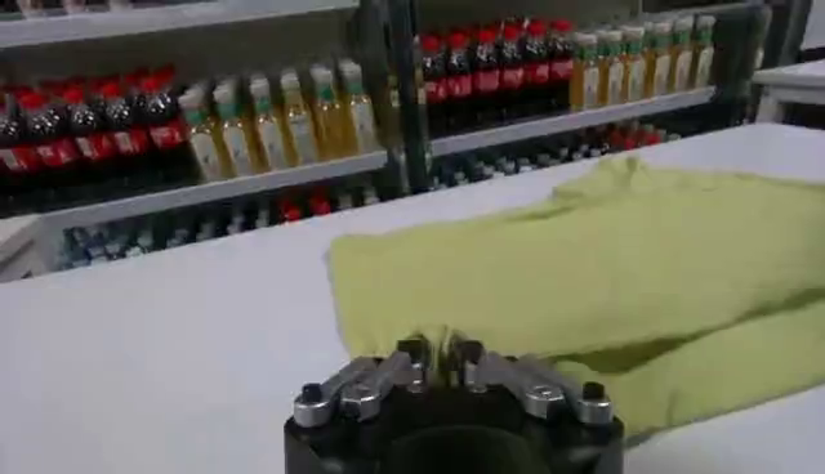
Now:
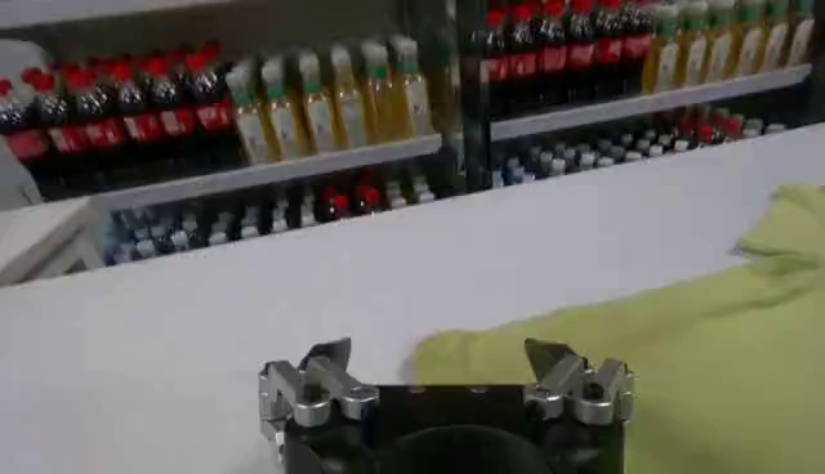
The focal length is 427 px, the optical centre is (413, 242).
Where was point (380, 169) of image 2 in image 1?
[332, 185]
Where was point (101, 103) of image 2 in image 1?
[53, 124]
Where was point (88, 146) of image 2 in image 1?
[39, 165]
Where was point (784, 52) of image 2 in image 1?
[691, 75]
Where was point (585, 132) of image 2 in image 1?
[522, 146]
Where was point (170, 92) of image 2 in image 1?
[124, 113]
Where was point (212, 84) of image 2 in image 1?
[165, 105]
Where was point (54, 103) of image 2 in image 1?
[5, 124]
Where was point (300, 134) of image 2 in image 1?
[252, 152]
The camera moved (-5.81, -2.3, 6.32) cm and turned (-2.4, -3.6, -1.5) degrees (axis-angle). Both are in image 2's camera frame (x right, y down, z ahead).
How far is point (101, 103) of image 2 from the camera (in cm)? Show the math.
Match in image 1: (53, 124)
Lens distortion: small
With the camera's turn undone = (53, 124) rotated by (2.4, 3.6, 1.5) degrees = (96, 102)
Shift in x = 96 − 101 = -5 px, too small to triangulate
Depth ≈ 82.9 cm
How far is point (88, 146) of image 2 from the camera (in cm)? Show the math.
Match in image 1: (39, 165)
Lens distortion: small
With the camera's turn undone = (39, 165) rotated by (2.4, 3.6, 1.5) degrees = (83, 142)
Shift in x = 83 − 88 = -5 px, too small to triangulate
Depth ≈ 85.2 cm
